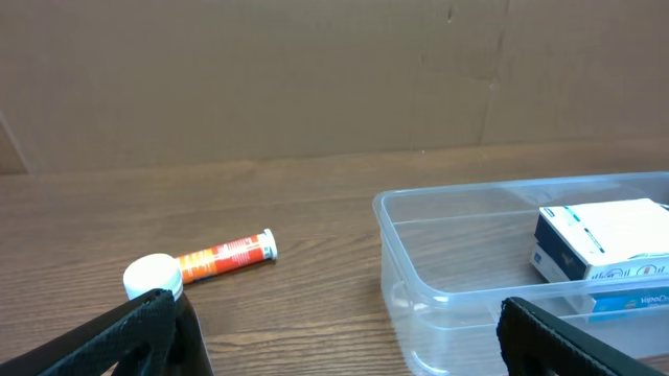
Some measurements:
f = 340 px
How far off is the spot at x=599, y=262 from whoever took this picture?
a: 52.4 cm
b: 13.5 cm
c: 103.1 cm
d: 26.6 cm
d
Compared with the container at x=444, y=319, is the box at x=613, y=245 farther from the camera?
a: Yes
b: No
a
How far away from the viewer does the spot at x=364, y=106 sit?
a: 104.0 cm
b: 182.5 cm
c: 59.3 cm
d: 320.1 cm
c
